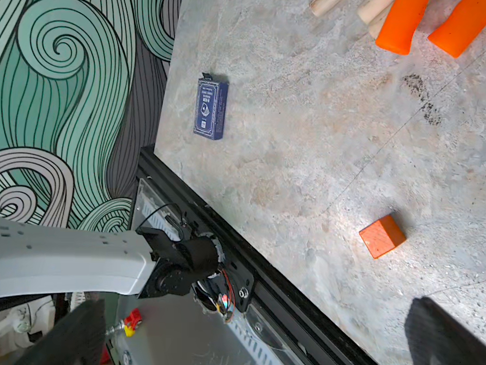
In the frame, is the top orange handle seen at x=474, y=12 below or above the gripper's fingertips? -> Above.
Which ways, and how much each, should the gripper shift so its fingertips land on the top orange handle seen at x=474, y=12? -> 19.2 cm to the right; 5.4 cm up; 22.9 cm forward.
